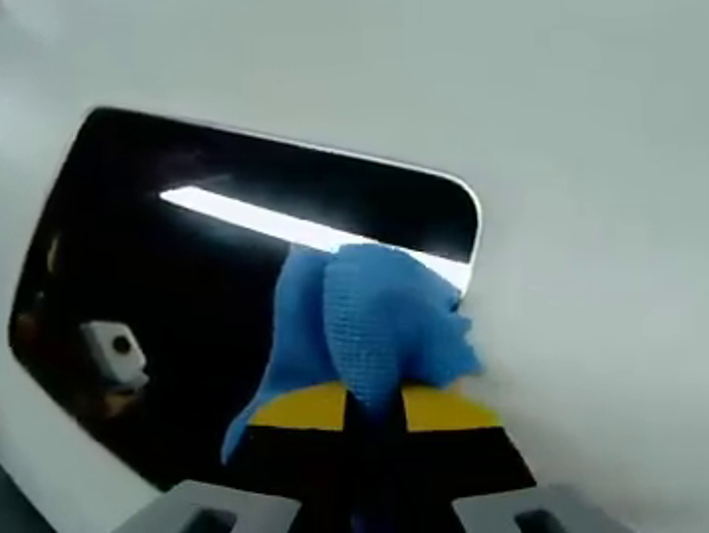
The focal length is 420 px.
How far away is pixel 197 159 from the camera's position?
17.3 centimetres

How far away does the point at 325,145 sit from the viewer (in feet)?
0.537

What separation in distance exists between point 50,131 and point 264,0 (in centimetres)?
17.2

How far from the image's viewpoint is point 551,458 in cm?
12.3

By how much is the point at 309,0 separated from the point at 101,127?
13.7cm

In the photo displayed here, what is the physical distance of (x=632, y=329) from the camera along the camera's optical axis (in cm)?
12.3

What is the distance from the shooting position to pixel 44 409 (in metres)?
0.178

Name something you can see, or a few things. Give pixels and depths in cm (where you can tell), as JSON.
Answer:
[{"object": "mirror", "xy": [173, 258]}, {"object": "cloth", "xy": [367, 318], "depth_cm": 10.8}]

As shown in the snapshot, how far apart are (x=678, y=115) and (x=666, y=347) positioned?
0.096 metres

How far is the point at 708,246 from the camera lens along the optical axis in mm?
119

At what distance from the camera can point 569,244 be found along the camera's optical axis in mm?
134

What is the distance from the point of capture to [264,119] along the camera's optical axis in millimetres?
174

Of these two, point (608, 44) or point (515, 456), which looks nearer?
point (515, 456)

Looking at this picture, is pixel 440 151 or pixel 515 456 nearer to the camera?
pixel 515 456

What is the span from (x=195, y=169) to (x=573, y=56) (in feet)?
0.572

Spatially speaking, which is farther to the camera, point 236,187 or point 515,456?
point 236,187

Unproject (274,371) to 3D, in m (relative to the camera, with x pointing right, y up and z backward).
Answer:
(-0.026, -0.035, -0.131)

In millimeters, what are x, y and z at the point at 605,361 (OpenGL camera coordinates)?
(86, -36, -124)
